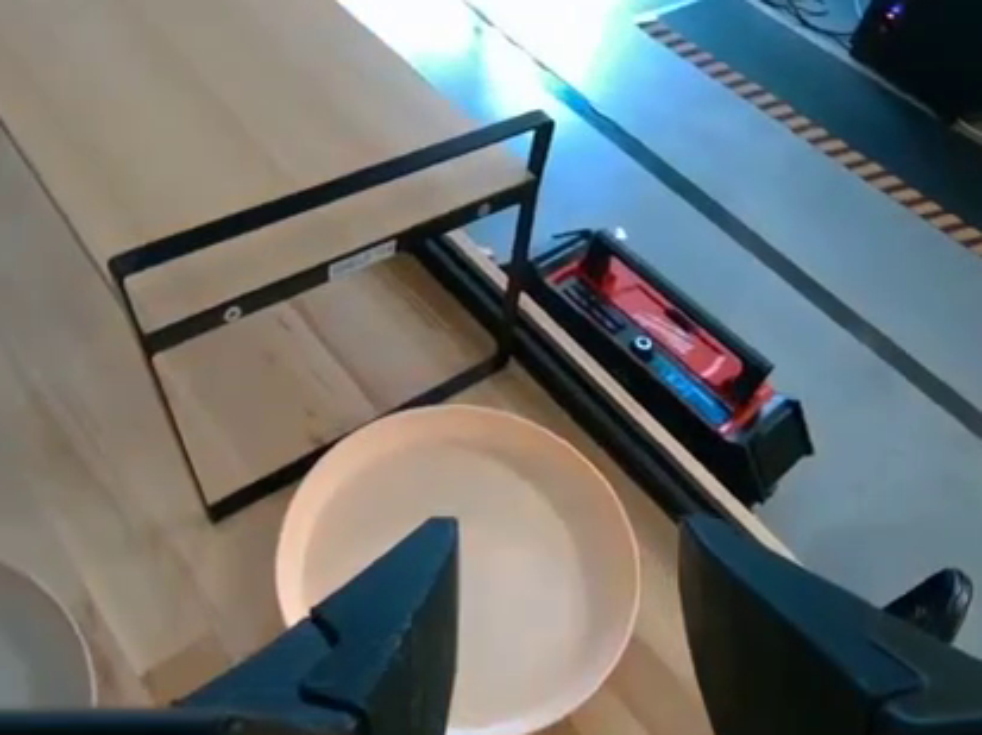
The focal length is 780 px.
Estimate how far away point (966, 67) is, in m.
2.41
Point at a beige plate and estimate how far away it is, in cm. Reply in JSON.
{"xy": [464, 462], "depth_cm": 45.1}
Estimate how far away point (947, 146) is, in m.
2.37
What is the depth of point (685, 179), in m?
2.09
